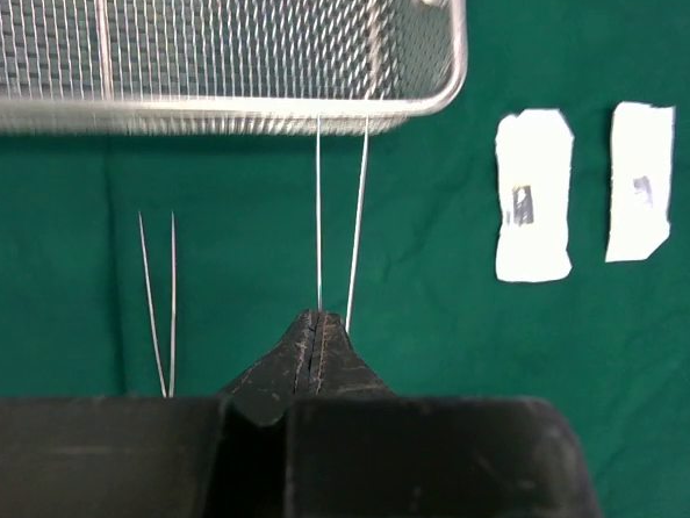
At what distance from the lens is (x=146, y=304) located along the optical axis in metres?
0.26

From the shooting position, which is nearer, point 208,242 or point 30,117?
point 30,117

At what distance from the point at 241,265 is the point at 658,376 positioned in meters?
0.33

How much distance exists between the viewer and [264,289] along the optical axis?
276 millimetres

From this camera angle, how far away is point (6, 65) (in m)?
0.24

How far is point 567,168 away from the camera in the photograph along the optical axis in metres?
0.32

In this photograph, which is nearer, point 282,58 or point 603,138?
point 282,58

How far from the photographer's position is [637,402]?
0.35 m

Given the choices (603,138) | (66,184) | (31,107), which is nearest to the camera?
(31,107)

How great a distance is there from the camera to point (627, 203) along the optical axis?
0.34m

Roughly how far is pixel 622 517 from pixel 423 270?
0.26 metres

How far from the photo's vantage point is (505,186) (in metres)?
0.31

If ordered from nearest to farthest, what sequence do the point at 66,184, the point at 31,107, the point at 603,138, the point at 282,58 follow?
the point at 31,107 < the point at 66,184 < the point at 282,58 < the point at 603,138

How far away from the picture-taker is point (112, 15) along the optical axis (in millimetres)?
250

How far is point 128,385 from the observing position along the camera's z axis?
0.843ft

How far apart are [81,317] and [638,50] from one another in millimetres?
415

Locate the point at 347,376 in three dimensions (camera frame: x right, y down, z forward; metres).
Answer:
(0.001, 0.023, 0.090)

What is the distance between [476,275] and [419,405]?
29.0cm

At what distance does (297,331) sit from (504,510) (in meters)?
0.10

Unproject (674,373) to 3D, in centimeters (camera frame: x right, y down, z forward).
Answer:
(25.8, 9.0, 35.4)

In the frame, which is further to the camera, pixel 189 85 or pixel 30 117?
pixel 189 85

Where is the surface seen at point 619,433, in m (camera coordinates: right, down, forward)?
(0.209, 0.133, 0.343)

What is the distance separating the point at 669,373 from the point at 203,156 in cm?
37.7
